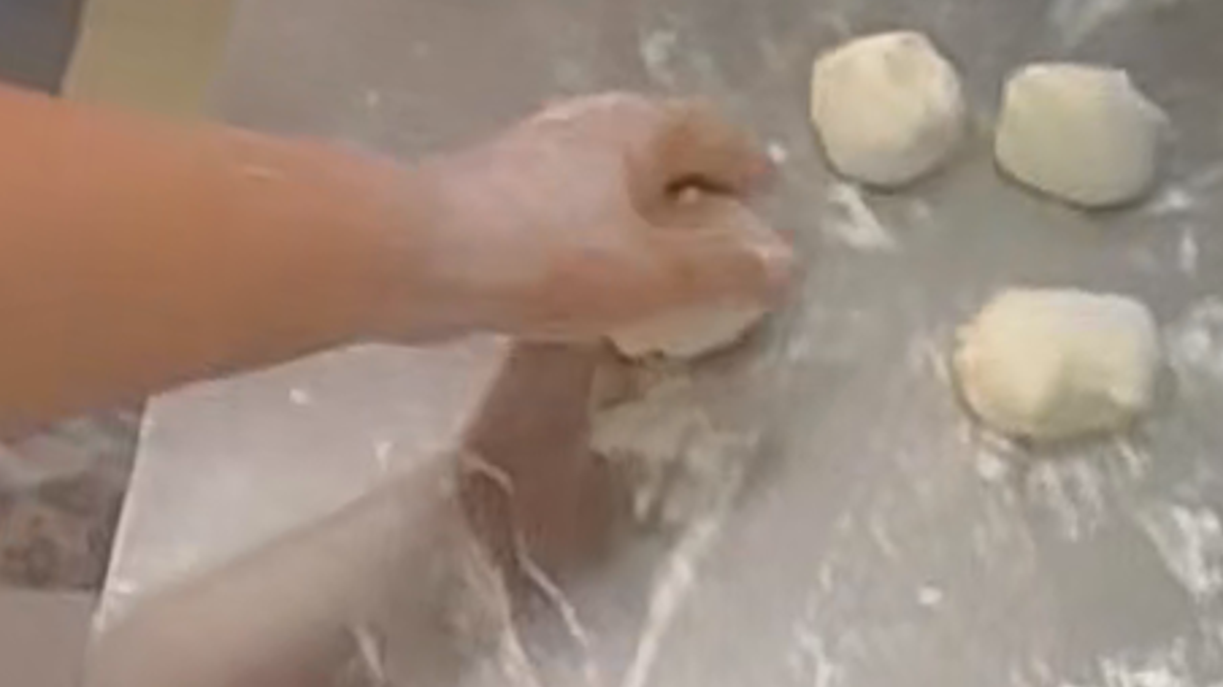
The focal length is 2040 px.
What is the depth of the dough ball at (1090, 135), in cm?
64.8
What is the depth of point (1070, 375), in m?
0.567
